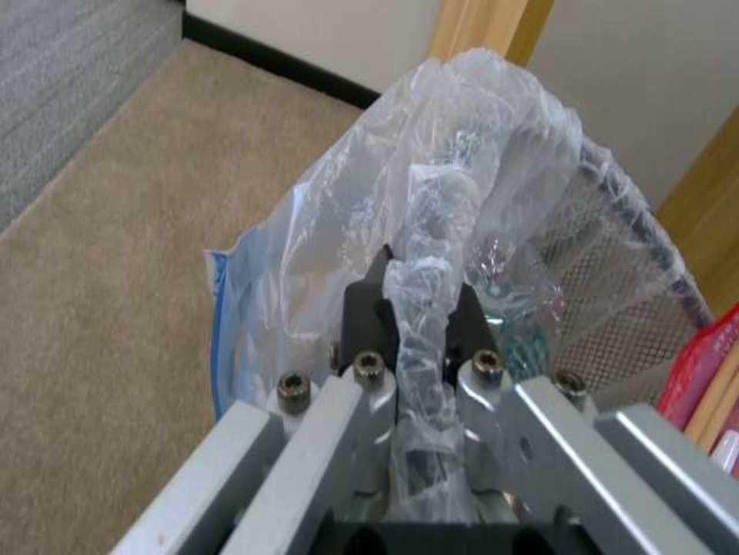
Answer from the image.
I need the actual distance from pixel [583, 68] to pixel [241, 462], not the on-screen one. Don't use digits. One hundred sixteen centimetres
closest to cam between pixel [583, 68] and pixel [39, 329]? Pixel [39, 329]
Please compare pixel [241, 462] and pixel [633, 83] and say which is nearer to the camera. Pixel [241, 462]
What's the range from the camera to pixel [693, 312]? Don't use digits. Nineteen centimetres
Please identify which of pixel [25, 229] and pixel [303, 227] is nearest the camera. Pixel [303, 227]
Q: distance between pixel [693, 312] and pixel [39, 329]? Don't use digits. Sixty-one centimetres
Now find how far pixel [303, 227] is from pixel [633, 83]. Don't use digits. One hundred seventeen centimetres
